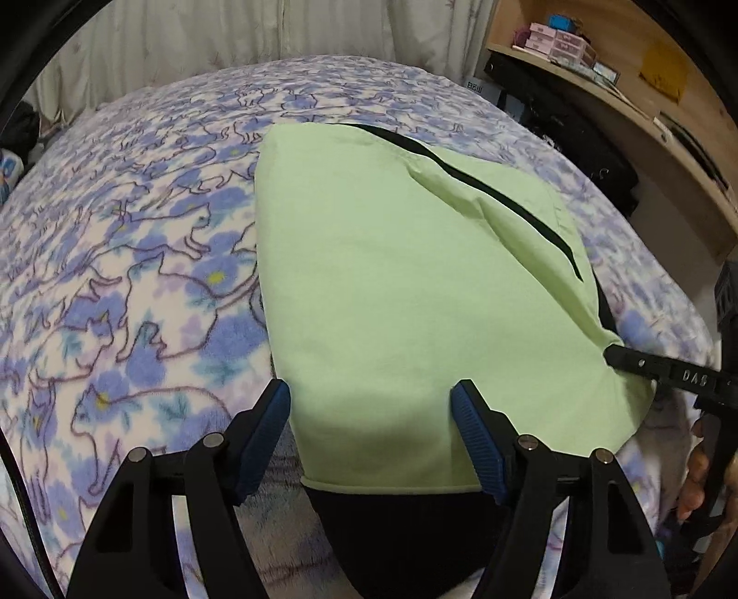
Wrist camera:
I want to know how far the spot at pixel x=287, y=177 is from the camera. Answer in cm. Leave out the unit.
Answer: 17.2
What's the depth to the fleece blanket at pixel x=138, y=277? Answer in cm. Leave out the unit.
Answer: 17.8
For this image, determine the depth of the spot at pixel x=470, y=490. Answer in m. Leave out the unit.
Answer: 0.098
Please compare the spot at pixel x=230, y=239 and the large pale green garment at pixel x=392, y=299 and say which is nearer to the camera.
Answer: large pale green garment at pixel x=392, y=299
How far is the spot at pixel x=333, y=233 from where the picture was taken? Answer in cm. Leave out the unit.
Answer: 15.2
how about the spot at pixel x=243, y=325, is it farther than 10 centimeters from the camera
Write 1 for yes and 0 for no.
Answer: 1
